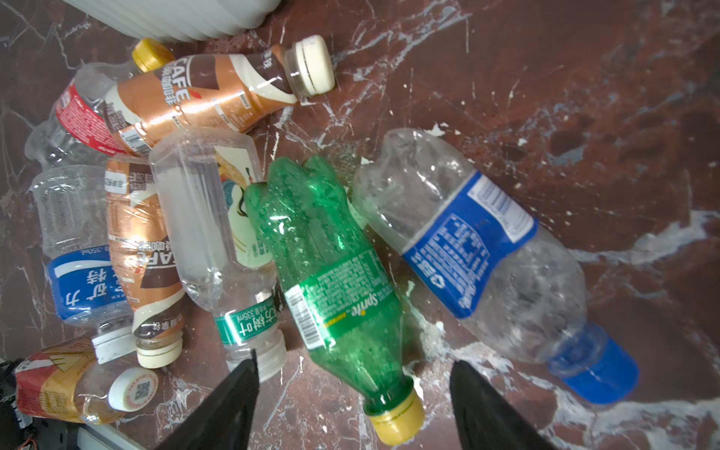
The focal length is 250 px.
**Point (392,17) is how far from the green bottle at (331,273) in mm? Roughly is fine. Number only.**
173

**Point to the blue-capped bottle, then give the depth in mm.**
(486,264), 126 millimeters

